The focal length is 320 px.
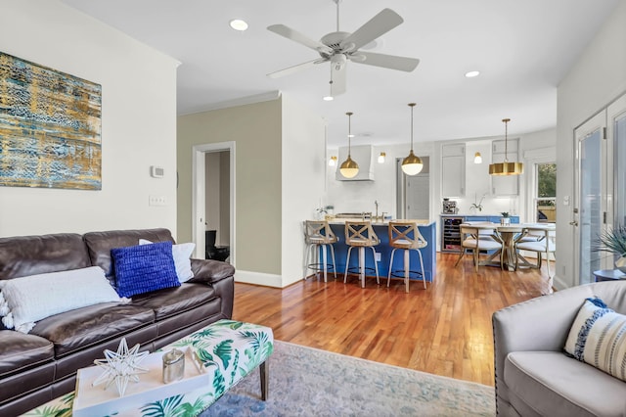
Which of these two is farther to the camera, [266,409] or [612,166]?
[612,166]

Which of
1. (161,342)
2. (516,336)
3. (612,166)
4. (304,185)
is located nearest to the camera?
(516,336)

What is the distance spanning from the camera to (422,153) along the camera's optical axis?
8.12 m

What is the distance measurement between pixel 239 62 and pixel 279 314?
281cm

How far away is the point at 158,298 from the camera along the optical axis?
91.2 inches

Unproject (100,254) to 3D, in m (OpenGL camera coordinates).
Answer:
(-1.63, -0.35, -2.46)

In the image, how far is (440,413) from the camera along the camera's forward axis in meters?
1.78

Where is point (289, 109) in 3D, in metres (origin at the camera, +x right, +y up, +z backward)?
(-0.35, 1.46, -4.71)

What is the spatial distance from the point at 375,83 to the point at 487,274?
367 cm

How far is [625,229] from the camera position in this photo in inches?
90.5

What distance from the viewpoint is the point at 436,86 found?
4.29 metres

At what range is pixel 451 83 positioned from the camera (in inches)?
165

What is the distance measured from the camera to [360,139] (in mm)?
7797

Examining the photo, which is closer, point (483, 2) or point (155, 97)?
point (483, 2)

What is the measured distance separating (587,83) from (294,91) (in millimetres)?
3333

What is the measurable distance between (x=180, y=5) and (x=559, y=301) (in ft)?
10.7

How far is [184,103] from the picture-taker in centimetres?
495

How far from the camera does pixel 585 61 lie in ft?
11.0

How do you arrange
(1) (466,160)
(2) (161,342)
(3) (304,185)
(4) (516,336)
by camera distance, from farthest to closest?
(1) (466,160) > (3) (304,185) > (2) (161,342) > (4) (516,336)

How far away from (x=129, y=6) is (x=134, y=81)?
0.70 metres

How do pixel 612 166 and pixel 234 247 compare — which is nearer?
pixel 612 166

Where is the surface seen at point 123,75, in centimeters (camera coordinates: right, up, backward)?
(-177, 124, -299)

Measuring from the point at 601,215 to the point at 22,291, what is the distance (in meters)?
4.58
